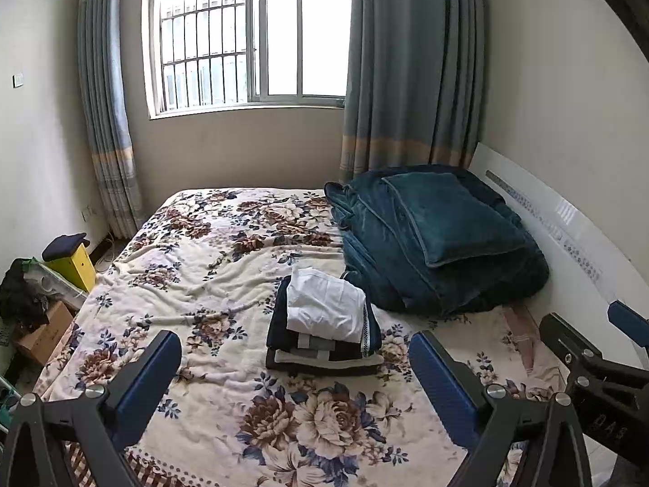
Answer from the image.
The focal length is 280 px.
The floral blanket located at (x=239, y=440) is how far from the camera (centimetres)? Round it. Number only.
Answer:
54
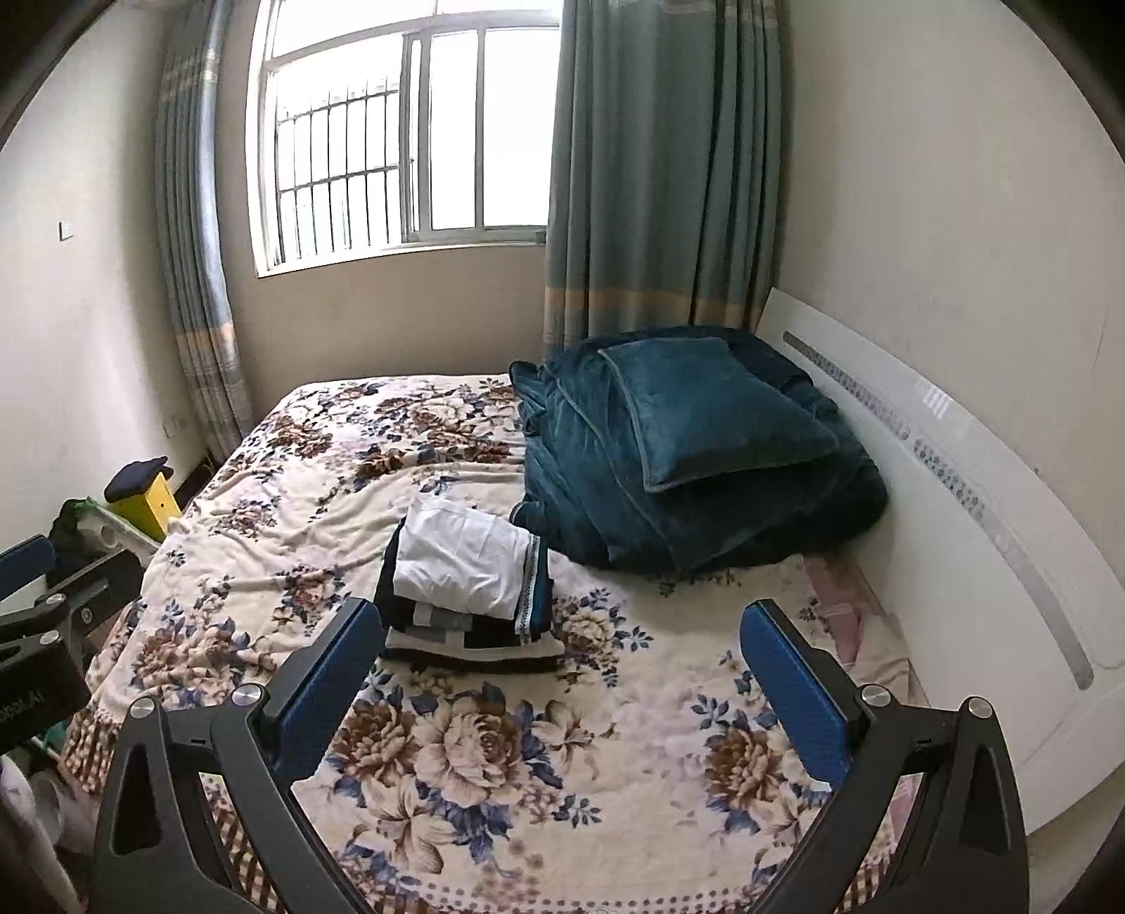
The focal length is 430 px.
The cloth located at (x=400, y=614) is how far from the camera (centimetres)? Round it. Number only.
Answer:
65
